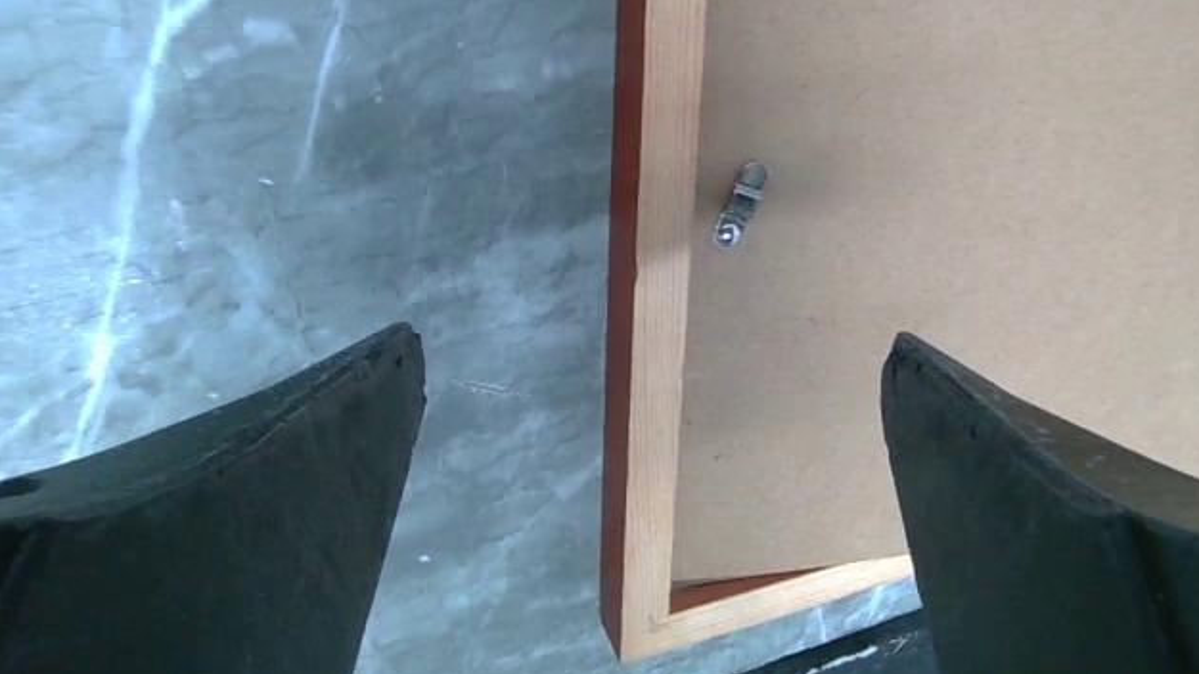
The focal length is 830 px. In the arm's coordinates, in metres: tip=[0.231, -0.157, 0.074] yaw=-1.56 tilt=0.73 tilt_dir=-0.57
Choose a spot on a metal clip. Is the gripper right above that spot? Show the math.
Metal clip: pixel (736, 217)
Where the gripper would land: (547, 249)
Offset right in the image ≈ 0.043 m
Offset up in the image ≈ 0.008 m
Image right, in the arm's axes = (cos(yaw), sin(yaw)) = (cos(-1.56), sin(-1.56)) = (0.011, -1.000)
Image up, in the arm's axes = (-sin(yaw), cos(yaw)) = (1.000, 0.011)
Move = offset right · image right + offset up · image up = 0.043 · (0.011, -1.000) + 0.008 · (1.000, 0.011) = (0.008, -0.043) m
Target = tip + move = (0.231, -0.157) + (0.008, -0.043) = (0.239, -0.200) m
Length of the move = √(0.008² + (-0.043)²) = 0.044 m
Lined up (within 0.02 m)? 0.044 ≥ 0.02, so no
